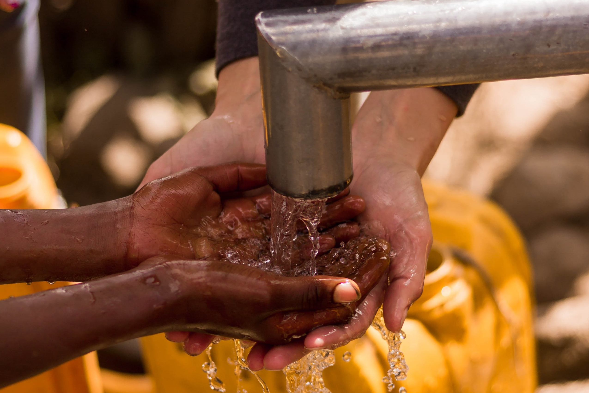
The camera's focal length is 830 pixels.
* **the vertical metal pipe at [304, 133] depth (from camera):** 516 mm.
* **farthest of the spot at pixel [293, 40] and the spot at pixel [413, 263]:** The spot at pixel [413, 263].
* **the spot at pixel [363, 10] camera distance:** 486 mm.
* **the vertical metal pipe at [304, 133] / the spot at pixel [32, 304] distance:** 204 mm.
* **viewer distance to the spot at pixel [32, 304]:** 529 mm.
